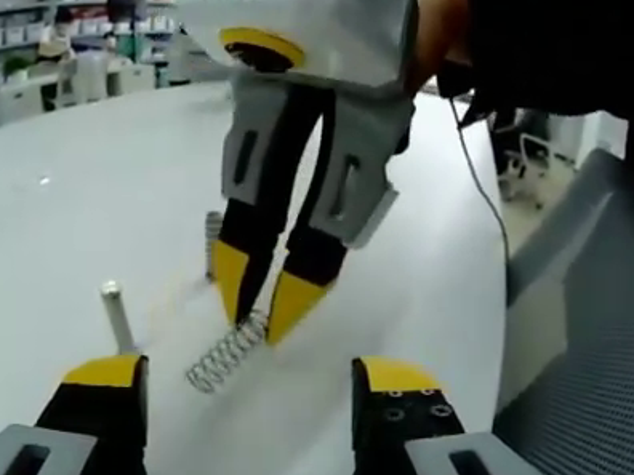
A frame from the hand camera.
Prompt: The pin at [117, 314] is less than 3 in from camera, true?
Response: no

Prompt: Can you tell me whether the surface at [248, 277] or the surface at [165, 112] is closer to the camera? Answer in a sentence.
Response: In this photo, of the surface at [248, 277] and the surface at [165, 112], the one closer to the camera is the surface at [248, 277].

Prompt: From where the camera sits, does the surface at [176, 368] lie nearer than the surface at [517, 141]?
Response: yes

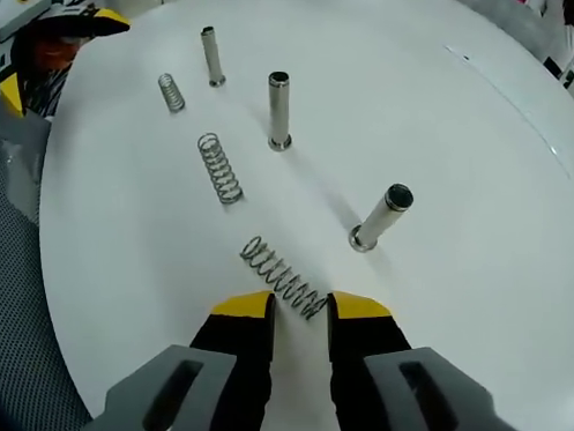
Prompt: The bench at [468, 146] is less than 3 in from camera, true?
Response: no

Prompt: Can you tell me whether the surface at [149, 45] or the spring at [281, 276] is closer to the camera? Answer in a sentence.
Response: In this photo, of the surface at [149, 45] and the spring at [281, 276], the one closer to the camera is the spring at [281, 276].

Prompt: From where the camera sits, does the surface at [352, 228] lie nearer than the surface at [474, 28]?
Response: yes

